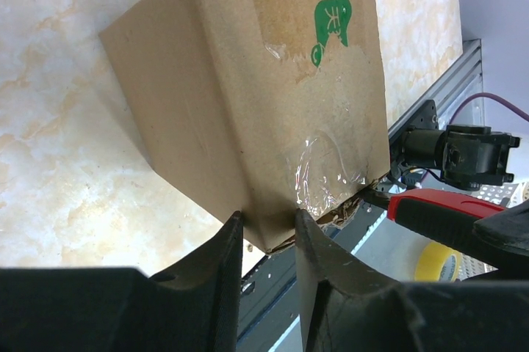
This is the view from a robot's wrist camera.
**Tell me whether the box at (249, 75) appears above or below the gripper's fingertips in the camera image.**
above

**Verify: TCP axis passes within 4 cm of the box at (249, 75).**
nope

